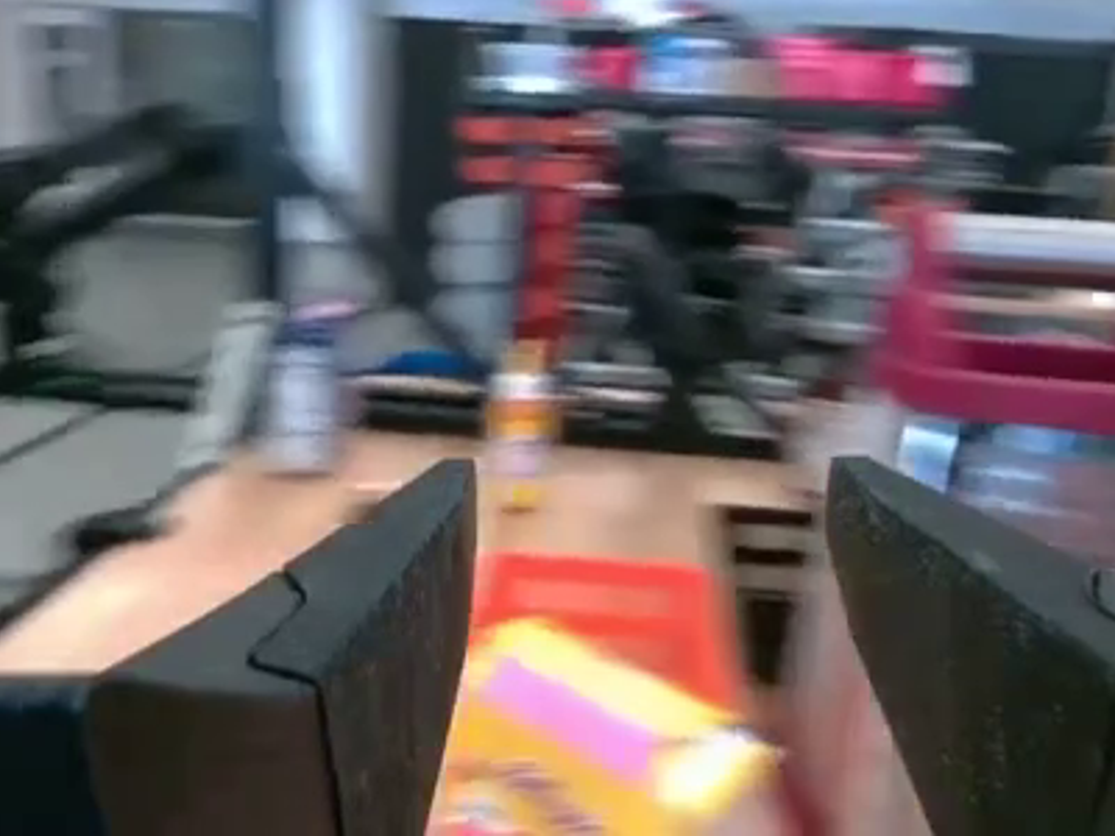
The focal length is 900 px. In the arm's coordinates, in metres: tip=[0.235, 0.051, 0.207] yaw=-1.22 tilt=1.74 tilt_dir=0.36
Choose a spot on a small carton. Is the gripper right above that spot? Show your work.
Small carton: at (586, 751)
Going straight down, the gripper lands: below the picture
Offset right in the picture ~ -0.002 m
Offset up in the picture ~ 0.082 m
Picture right, in the arm's axes = (cos(yaw), sin(yaw)) = (cos(-1.22), sin(-1.22)) = (0.344, -0.939)
Picture up, in the arm's axes = (-sin(yaw), cos(yaw)) = (0.939, 0.344)
Move = offset right * picture right + offset up * picture up = -0.002 * (0.344, -0.939) + 0.082 * (0.939, 0.344) = (0.076, 0.030) m
Goal = tip + move = (0.235, 0.051) + (0.076, 0.030) = (0.311, 0.081) m
Distance to move = sqrt(0.076**2 + 0.030**2) = 0.082 m
Lined up (within 0.02 m)? 0.082 >= 0.02, so no
